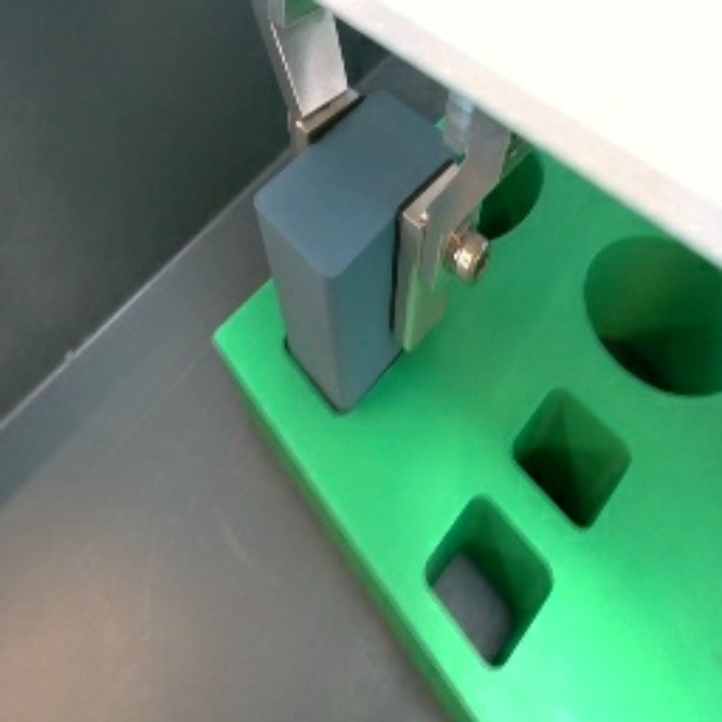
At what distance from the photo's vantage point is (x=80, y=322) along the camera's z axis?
0.741ft

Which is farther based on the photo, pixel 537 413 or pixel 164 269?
pixel 164 269

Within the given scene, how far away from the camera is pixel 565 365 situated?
142 mm

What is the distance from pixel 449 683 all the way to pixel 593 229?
13.0cm

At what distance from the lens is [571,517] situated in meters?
0.156

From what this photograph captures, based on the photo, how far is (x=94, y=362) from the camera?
8.82 inches

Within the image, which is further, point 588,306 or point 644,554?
point 588,306

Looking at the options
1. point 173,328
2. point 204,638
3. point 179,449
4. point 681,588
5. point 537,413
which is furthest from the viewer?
point 173,328

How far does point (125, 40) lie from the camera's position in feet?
0.676

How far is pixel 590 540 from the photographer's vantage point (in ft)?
0.391

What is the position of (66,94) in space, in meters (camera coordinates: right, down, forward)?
(-0.129, -0.090, 0.197)

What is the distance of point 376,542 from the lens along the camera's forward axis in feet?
0.411

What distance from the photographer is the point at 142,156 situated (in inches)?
8.86

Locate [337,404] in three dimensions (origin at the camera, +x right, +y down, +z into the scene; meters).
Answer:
(-0.005, 0.010, 0.140)

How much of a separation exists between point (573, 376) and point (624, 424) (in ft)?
0.058

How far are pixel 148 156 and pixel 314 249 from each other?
0.165 m

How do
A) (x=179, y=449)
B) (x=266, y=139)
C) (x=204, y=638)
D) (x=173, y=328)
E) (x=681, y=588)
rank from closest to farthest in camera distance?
(x=681, y=588)
(x=204, y=638)
(x=179, y=449)
(x=173, y=328)
(x=266, y=139)

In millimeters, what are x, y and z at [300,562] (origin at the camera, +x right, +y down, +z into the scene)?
(-21, 60, 174)

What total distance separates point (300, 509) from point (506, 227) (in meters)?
0.135

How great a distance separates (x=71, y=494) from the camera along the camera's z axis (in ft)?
0.638

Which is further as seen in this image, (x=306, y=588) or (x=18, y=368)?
(x=18, y=368)

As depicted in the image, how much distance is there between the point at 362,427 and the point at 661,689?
0.292 feet

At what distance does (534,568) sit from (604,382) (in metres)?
0.049
